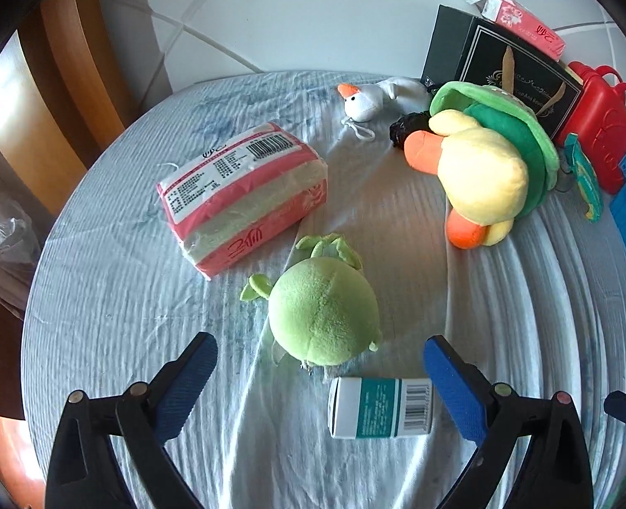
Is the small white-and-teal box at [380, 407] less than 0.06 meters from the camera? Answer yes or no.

no

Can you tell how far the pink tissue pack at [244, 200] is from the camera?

Somewhere near 0.160 meters.

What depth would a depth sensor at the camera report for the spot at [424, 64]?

The camera is 0.344 meters from the spot at [424, 64].

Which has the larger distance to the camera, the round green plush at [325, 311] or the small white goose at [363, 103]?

The small white goose, I'd say.

